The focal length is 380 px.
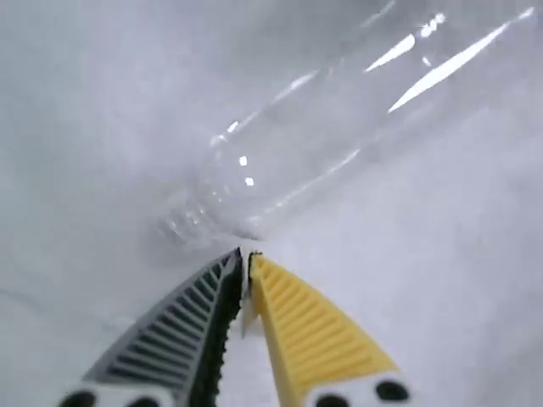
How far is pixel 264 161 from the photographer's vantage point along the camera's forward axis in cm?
14.1

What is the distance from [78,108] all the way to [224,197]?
2.41 inches

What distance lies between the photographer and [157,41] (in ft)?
0.43

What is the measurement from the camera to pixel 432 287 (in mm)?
144

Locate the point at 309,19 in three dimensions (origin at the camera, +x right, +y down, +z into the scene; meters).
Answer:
(0.012, -0.062, 0.127)

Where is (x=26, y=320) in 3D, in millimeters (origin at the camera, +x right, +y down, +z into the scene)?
(-100, 46, 157)

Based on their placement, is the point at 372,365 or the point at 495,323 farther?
the point at 495,323

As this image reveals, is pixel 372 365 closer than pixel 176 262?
Yes

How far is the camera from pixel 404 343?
0.482ft

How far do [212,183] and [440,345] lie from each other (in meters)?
0.10

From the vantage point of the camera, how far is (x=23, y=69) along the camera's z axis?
13.8cm

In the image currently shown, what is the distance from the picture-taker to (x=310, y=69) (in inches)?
5.22

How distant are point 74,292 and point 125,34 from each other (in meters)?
0.10

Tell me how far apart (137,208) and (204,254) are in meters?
0.03

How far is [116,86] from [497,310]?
0.528ft

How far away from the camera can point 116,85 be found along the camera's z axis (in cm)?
13.6

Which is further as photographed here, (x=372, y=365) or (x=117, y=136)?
(x=117, y=136)

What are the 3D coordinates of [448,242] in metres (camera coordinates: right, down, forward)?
(0.065, 0.013, 0.141)

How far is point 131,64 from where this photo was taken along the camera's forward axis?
0.13m

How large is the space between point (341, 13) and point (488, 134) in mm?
65

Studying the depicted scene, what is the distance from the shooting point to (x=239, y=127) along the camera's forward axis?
0.14m
